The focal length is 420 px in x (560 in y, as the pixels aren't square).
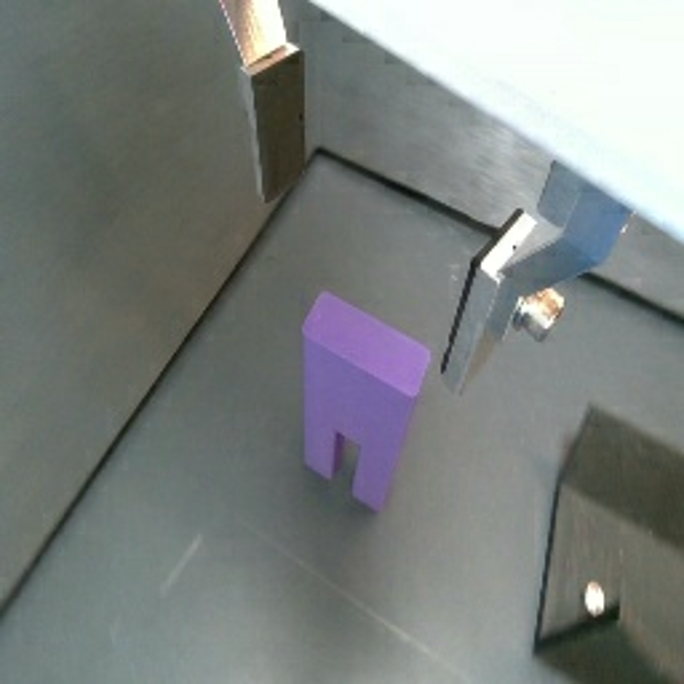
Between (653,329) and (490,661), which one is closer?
(490,661)

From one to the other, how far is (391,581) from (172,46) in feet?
0.982

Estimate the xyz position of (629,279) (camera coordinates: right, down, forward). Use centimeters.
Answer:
(23.0, -3.8, 32.2)

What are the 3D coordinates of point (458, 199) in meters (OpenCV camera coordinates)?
(0.106, -0.093, 0.356)

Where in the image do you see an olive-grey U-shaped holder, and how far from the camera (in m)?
(629, 535), 0.240 m

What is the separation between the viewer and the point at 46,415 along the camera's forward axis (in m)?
0.228

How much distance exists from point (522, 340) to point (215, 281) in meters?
0.229

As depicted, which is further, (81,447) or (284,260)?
(284,260)

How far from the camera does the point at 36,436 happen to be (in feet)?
0.735

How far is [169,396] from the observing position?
0.902 feet

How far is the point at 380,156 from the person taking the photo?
1.228 ft

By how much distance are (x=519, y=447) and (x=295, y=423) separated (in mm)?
146

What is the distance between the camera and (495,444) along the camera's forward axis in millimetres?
271

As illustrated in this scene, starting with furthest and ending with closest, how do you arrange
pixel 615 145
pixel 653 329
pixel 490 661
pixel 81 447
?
pixel 653 329 → pixel 81 447 → pixel 490 661 → pixel 615 145

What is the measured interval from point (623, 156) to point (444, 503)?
0.213 m

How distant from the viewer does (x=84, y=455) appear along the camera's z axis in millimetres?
240

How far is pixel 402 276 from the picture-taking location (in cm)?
33.2

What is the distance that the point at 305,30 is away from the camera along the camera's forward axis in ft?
1.262
